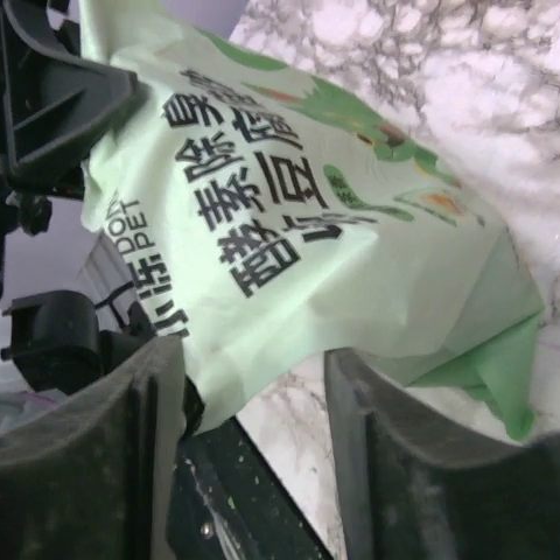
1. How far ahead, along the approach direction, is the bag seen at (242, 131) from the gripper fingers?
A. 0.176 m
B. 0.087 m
B.
